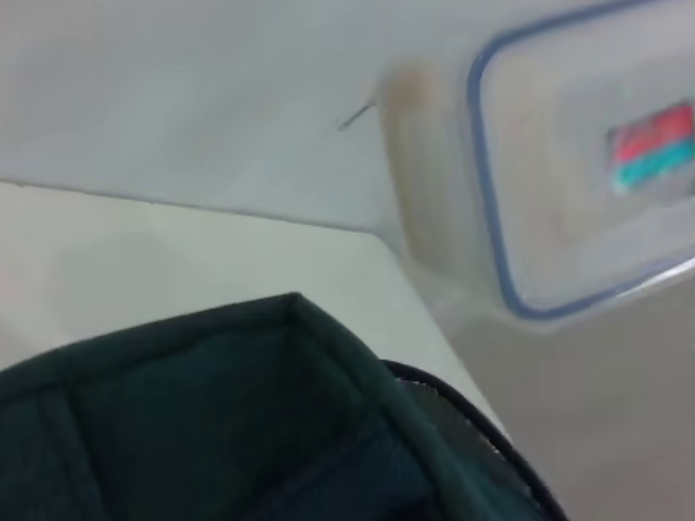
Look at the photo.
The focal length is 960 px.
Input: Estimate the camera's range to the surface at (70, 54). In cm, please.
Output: 45.0
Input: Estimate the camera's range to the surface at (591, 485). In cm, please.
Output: 144.7
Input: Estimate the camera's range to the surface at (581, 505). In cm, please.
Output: 145.2
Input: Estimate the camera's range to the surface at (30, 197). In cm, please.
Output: 53.0
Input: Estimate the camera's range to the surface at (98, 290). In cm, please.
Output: 53.0
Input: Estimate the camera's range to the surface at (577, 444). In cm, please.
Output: 145.5
